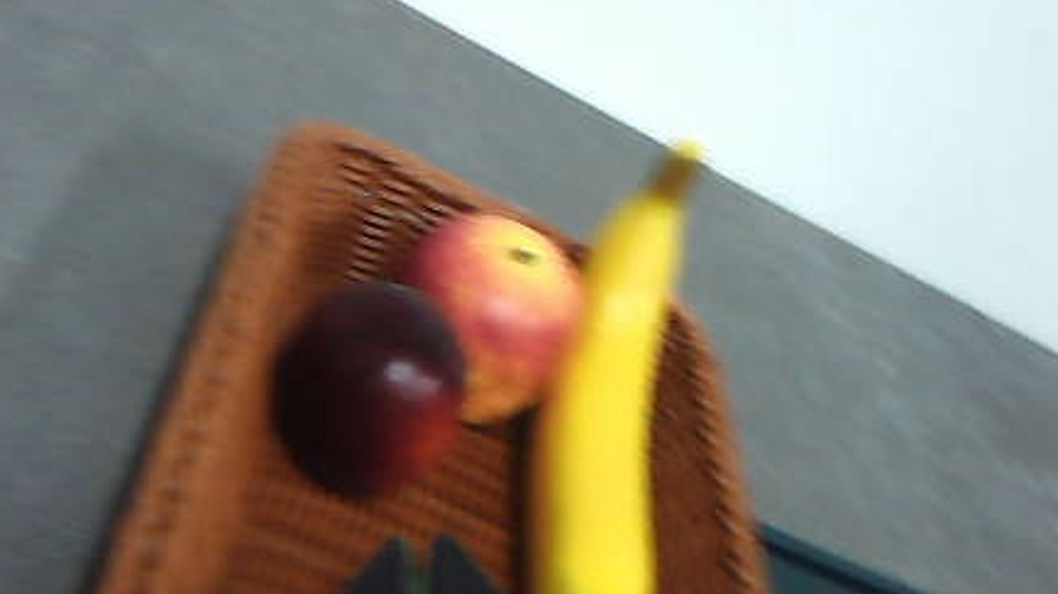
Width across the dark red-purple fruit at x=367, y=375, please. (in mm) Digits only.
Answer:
60
